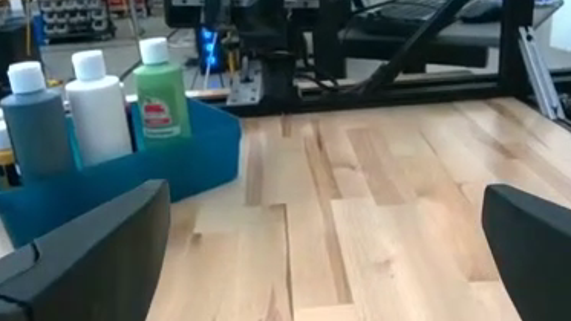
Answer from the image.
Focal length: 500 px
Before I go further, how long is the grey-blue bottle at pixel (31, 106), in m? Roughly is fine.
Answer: 0.10
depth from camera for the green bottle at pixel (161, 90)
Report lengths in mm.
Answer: 476
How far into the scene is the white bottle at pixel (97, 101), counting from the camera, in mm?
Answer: 451
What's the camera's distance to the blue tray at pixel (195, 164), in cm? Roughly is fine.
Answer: 45
